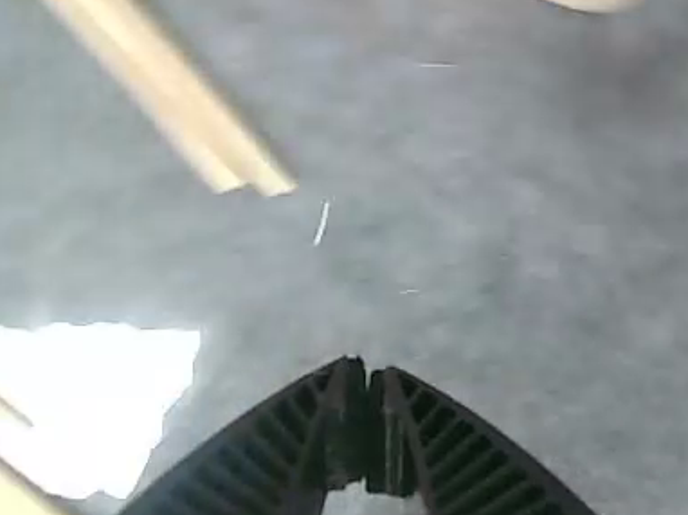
viewer distance to the point at [438, 299]	216 mm.
estimated depth of the point at [13, 107]	214 mm.
the point at [395, 265] camera distance	215 mm.
the point at [36, 485] minus the point at [492, 506] depth	138 mm.
distance camera to the point at [434, 24]	201 mm.
the point at [395, 265] / the point at [438, 299] distance	15 mm.
camera range to the point at [253, 206]	215 mm.
